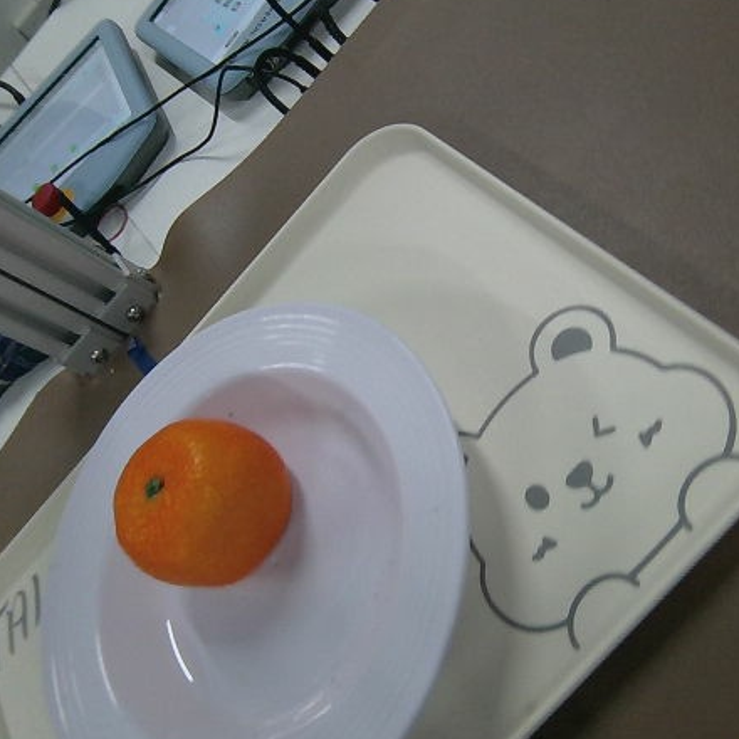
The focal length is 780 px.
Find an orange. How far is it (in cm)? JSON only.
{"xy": [202, 494], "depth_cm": 31.3}
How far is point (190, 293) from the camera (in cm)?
44.1
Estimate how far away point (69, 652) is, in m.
0.369
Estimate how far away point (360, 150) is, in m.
0.401
